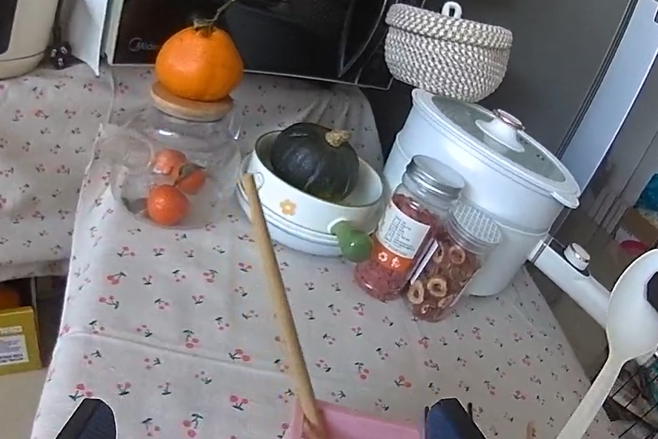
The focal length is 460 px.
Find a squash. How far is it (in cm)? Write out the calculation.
Pixel: (313, 158)
Endpoints: (270, 151), (359, 171)
Size in pixels = √((359 − 270)² + (171 − 151)²) = 91 px
Physical size ≈ 9.8 cm
Depth = focal length × physical size ÷ size in pixels = 460 × 9.8 ÷ 91 = 49.5 cm
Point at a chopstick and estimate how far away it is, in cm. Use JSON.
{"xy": [313, 419], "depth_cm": 22.6}
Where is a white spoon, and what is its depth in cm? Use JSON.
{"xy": [634, 329], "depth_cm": 15.8}
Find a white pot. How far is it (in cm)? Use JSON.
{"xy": [519, 182], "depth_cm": 40.2}
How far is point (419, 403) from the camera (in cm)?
38.6
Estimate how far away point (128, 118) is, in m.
0.525
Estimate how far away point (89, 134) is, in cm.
52.0
